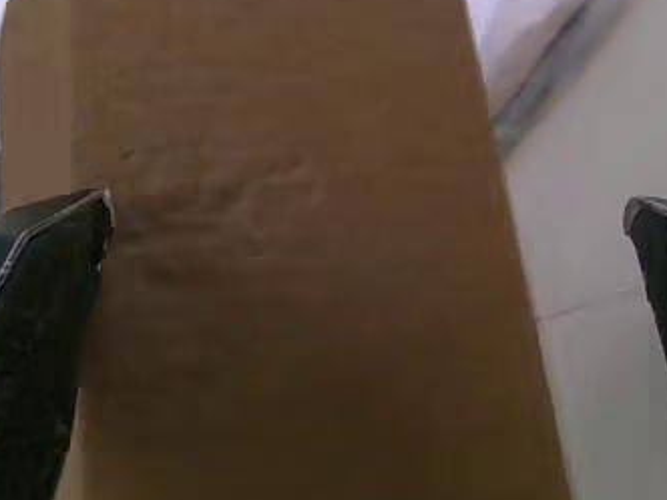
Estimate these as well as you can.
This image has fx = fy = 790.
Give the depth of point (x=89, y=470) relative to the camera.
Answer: around 91 millimeters
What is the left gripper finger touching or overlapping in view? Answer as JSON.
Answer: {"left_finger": "brown cardboard"}
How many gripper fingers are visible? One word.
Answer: Two
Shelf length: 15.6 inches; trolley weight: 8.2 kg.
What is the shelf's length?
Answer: 15.6 inches
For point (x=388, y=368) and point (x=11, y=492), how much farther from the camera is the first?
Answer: around 35 millimeters
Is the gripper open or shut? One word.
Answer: Open
